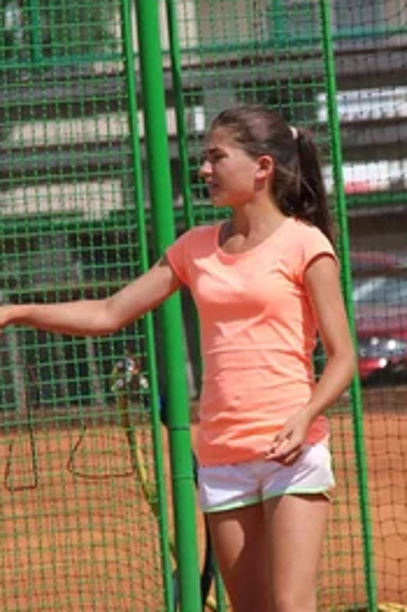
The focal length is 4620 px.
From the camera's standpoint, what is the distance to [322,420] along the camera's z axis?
49.1 ft

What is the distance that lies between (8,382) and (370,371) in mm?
27216

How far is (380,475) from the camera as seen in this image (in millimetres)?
34347

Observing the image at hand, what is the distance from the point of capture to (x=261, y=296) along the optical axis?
1457 cm

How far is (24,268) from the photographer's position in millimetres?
20843

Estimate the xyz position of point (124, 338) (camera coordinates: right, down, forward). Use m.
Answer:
(-0.33, 0.14, 19.36)

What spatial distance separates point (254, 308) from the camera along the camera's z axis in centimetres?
1459

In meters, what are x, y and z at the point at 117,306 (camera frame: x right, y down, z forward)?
(-0.28, 0.00, 15.14)

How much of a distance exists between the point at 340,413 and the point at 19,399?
1615 mm

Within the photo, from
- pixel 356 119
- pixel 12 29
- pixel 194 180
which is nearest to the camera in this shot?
pixel 12 29

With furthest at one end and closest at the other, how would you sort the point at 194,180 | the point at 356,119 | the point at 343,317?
the point at 356,119
the point at 194,180
the point at 343,317

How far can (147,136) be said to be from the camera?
18802 mm

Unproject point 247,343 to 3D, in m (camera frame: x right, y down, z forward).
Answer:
(0.14, 0.12, 14.58)

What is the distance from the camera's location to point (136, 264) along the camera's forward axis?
18.8 meters

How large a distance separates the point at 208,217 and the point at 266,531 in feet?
17.2

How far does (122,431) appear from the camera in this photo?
19.4 metres

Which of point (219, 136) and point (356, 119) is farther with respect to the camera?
point (356, 119)

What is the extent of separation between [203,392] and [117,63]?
4.24m

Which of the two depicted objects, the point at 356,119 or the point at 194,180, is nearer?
the point at 194,180

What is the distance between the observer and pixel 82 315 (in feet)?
49.6

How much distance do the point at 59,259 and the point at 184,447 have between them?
1963 mm

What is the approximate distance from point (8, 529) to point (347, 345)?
1107cm

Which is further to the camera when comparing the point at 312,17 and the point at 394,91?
the point at 394,91
